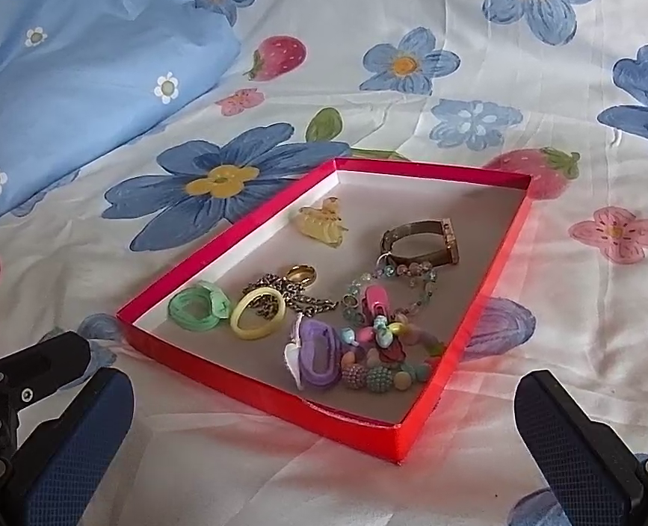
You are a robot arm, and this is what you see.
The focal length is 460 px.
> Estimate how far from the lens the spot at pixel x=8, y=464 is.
Around 66 millimeters.
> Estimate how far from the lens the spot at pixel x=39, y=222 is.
Around 484 millimeters.
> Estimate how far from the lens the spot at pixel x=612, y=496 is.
Around 65 millimeters.
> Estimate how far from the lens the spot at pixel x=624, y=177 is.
Around 372 millimeters.
